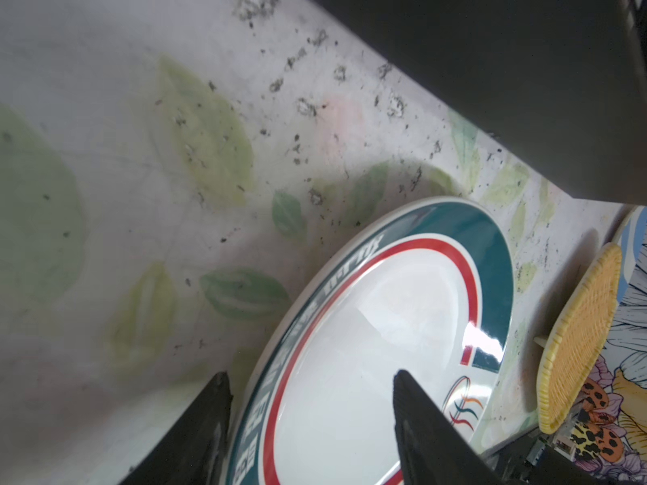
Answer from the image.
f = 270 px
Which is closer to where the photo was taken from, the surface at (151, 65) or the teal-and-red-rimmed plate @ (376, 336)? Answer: The surface at (151, 65).
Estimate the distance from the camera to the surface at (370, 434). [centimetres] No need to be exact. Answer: 16cm.
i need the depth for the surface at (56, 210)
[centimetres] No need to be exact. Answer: 7cm.
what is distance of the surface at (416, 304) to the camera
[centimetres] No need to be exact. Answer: 15cm.
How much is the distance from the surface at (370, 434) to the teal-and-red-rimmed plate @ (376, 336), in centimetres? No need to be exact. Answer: 6cm.
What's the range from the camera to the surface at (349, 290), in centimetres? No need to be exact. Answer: 12cm.
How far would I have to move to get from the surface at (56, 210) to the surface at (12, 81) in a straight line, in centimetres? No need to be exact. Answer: 3cm.
